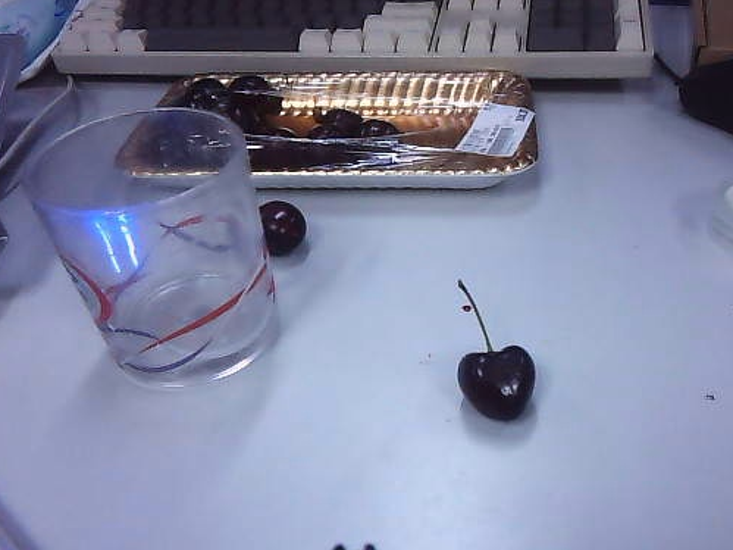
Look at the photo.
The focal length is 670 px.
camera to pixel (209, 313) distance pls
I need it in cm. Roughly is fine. 27 cm
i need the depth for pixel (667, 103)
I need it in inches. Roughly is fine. 17 in
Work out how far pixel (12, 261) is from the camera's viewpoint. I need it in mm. 368 mm
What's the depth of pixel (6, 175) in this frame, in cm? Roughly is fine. 44 cm
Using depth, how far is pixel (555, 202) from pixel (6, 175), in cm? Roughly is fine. 34 cm
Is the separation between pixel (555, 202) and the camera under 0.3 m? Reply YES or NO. NO
